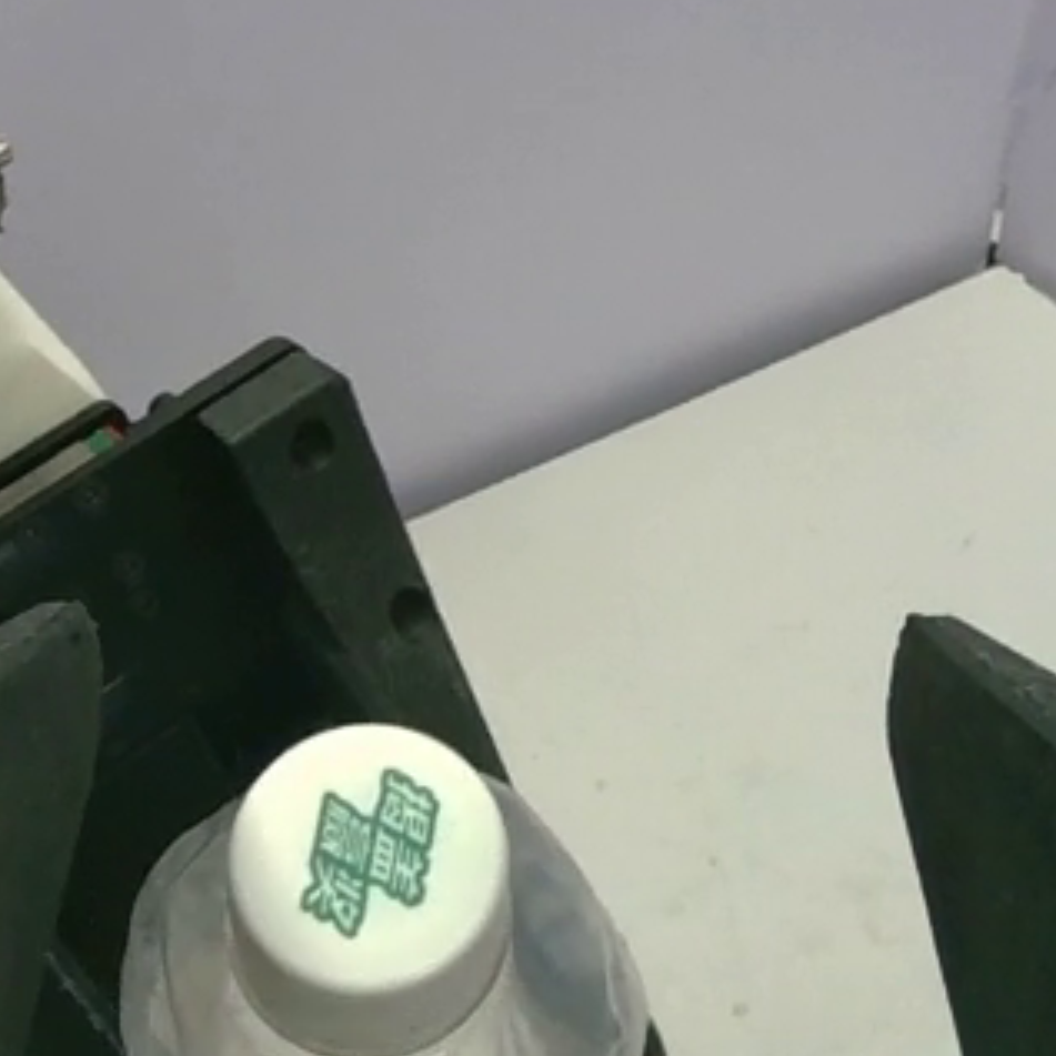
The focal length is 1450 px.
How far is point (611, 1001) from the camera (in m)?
0.196
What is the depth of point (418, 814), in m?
0.152
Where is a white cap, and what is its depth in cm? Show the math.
Pixel: (368, 844)
Endpoints: (231, 892), (508, 892)
Size in pixels = 508 - 231 = 277 px
Actual size ~ 2.8 cm
Distance = focal length * actual size / size in pixels = 1450 * 2.8 / 277 = 14.7 cm
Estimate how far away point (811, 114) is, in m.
0.875
